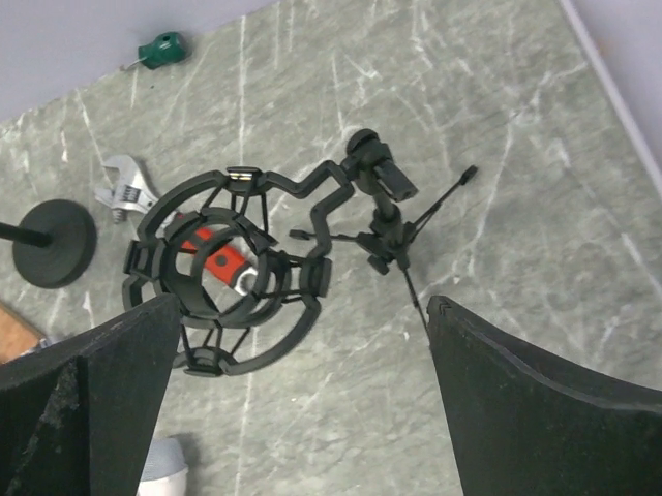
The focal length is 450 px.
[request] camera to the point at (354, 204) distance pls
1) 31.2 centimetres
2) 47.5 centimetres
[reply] 2
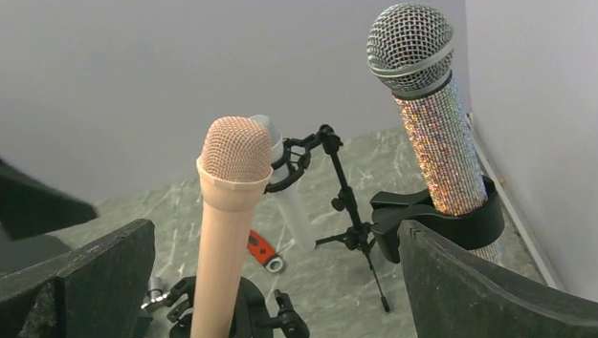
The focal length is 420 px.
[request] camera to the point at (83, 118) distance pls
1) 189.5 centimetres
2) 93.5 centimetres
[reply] 2
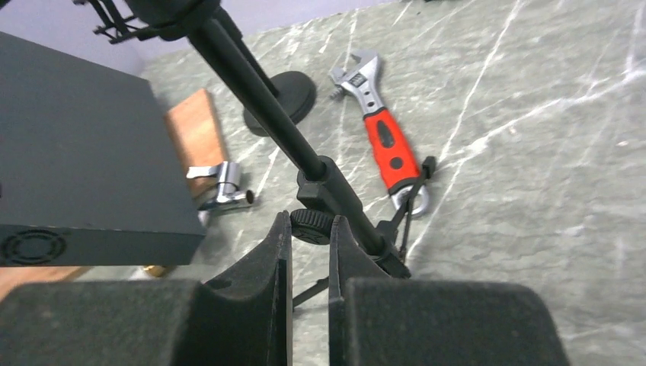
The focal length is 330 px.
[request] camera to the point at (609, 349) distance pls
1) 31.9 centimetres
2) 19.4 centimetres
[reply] 2
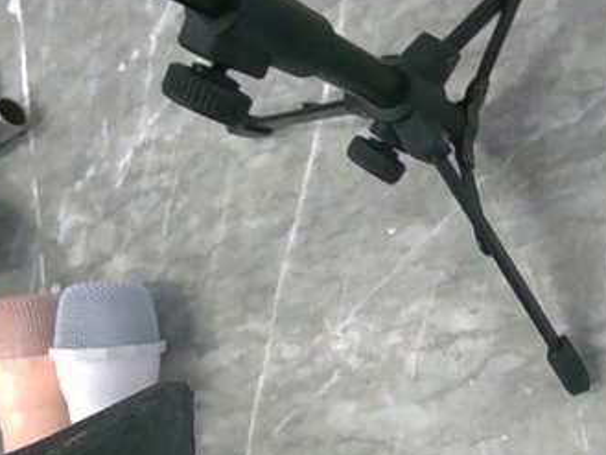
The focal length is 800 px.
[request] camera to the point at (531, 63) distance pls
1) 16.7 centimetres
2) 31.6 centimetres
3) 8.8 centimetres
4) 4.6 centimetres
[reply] 2
